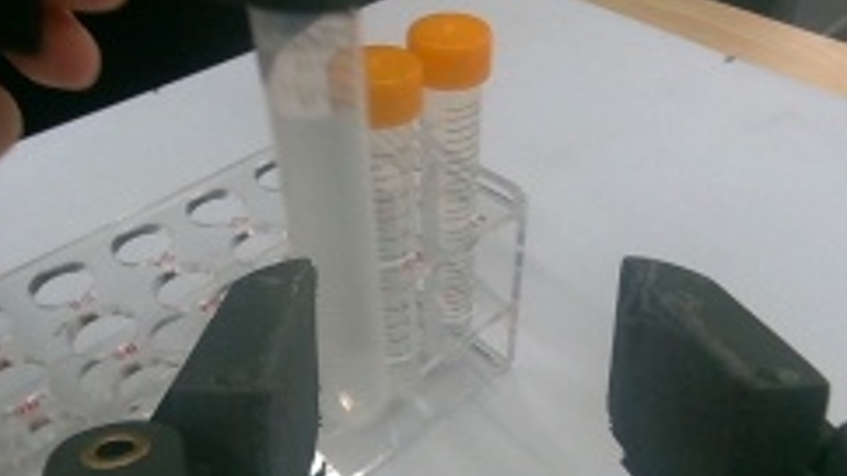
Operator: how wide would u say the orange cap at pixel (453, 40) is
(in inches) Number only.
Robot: 0.7
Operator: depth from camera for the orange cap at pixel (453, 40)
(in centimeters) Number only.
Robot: 18.0
